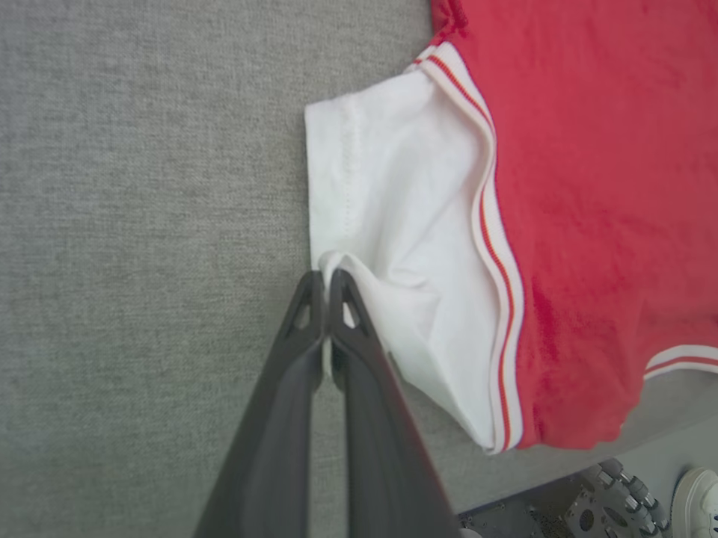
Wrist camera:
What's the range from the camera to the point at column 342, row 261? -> The point at column 342, row 261 is at a depth of 105 millimetres.
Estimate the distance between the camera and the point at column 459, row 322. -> Along the camera's viewing axis, the point at column 459, row 322 is 148 millimetres out.
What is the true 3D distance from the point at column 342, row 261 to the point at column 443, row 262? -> The distance of the point at column 342, row 261 from the point at column 443, row 262 is about 54 millimetres.
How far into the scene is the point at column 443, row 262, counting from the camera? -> The point at column 443, row 262 is at a depth of 145 millimetres.
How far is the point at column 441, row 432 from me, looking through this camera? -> From where the picture was taken, the point at column 441, row 432 is about 157 millimetres away.
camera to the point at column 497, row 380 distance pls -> The camera sees the point at column 497, row 380 at a depth of 153 millimetres.
